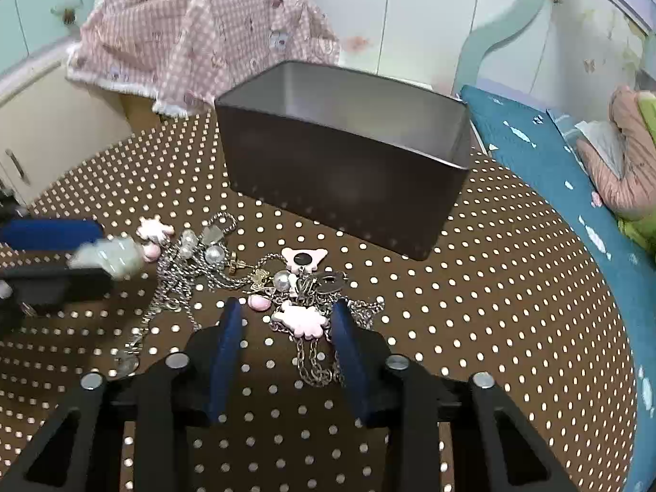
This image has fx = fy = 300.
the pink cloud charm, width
1.5cm
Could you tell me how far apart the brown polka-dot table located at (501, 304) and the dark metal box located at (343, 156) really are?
12.9cm
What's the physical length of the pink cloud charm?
2.4cm
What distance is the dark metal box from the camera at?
13.9cm
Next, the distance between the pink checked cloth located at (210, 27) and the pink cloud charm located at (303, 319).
71.4cm
